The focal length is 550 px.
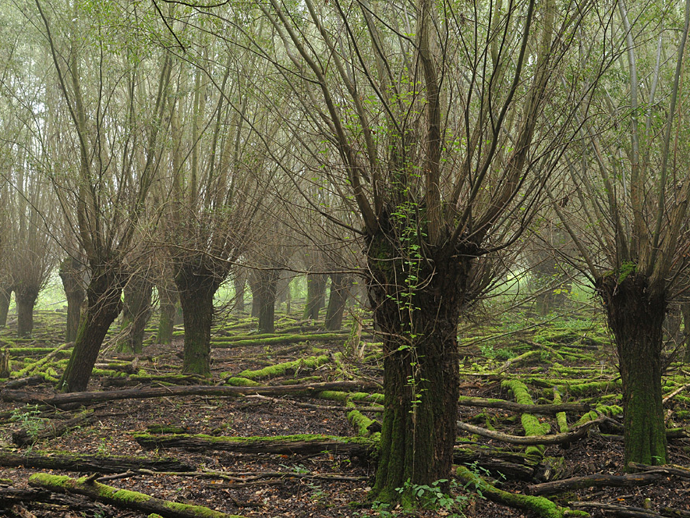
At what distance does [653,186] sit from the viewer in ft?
17.5

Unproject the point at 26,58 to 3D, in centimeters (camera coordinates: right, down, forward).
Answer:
(-755, -474, 1321)

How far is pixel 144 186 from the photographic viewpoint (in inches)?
331

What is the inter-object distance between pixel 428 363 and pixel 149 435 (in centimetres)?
352

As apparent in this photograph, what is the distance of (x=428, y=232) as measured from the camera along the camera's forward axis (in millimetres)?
4514

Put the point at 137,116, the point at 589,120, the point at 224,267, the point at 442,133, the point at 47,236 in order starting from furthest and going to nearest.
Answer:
the point at 47,236
the point at 224,267
the point at 137,116
the point at 589,120
the point at 442,133

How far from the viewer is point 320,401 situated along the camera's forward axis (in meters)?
8.49

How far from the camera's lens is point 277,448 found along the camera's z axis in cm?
590

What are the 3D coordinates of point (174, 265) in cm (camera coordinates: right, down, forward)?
(-300, 12, 975)

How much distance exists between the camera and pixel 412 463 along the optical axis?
446cm

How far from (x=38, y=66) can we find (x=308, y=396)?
37.3 feet

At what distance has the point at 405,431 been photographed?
4.51 meters

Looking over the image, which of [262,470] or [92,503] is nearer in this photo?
[92,503]

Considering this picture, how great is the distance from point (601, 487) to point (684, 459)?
1.50 meters

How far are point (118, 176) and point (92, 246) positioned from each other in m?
1.13

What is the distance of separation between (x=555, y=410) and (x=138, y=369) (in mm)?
7485

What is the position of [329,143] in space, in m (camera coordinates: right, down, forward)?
(-0.14, -1.02, 4.84)

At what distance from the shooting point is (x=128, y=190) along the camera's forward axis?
8.66 m

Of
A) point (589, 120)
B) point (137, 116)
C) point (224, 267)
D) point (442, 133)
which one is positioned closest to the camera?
point (442, 133)

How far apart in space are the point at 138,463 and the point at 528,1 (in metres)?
5.42

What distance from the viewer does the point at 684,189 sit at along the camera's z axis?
4713 millimetres

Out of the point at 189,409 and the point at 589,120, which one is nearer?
the point at 589,120

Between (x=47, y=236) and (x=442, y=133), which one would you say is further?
(x=47, y=236)
